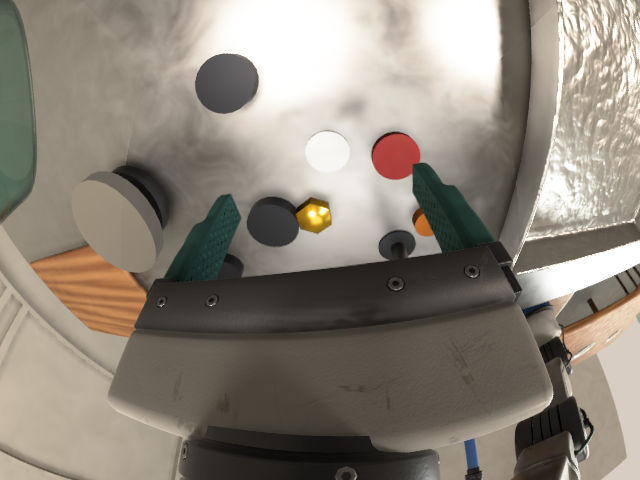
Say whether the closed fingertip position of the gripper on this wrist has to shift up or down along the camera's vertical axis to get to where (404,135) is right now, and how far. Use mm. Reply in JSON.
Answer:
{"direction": "up", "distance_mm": 74}

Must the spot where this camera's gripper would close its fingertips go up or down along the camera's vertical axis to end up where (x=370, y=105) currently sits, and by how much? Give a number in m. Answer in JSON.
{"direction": "up", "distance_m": 0.101}

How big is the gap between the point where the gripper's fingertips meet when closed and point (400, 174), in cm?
14.3

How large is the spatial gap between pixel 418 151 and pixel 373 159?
0.049m

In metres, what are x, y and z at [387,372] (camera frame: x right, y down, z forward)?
(0.013, 0.025, 0.043)

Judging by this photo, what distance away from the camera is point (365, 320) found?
5.4 cm

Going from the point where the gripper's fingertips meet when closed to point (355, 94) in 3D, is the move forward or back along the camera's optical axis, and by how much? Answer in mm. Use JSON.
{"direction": "forward", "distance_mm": 64}

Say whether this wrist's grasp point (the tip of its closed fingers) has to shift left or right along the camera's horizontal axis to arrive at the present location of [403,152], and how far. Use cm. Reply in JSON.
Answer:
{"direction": "right", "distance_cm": 8.5}

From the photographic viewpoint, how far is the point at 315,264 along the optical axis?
36.2cm

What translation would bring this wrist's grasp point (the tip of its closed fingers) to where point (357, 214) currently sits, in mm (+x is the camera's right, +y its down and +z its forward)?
(45, -1, 155)

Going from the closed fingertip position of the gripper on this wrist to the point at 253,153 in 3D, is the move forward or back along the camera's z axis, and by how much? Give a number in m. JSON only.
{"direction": "forward", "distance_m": 0.106}

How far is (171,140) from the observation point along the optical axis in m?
0.242

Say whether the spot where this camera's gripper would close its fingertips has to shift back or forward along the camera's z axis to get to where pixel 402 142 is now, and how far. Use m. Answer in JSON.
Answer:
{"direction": "forward", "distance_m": 0.084}

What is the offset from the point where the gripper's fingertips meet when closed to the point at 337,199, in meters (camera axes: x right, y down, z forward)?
(0.020, -0.018, 0.142)

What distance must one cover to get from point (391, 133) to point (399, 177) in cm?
5.0

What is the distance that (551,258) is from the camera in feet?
0.925

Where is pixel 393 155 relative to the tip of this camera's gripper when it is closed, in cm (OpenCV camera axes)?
(7.5, -5.7, 9.3)

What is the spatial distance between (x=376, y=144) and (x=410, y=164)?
1.70 inches

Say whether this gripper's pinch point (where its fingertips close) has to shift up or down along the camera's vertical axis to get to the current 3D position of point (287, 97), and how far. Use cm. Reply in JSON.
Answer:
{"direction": "up", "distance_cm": 10.8}

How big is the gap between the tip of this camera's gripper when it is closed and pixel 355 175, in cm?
13.4
